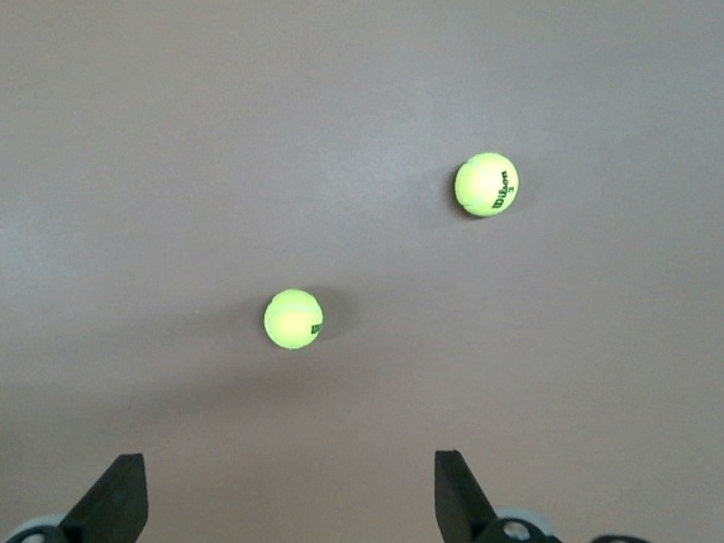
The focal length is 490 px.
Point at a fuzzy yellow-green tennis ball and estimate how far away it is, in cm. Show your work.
Pixel: (487, 182)
Edges: (464, 207), (509, 162)
Apparent size = √((509 - 464)² + (207 - 162)²) = 64 px
Real size ≈ 6.6 cm
Depth = focal length × real size / apparent size = 490 × 6.6 / 64 = 50.5 cm
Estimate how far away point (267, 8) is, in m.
0.56
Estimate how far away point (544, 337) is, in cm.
60.0
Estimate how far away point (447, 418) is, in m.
0.61
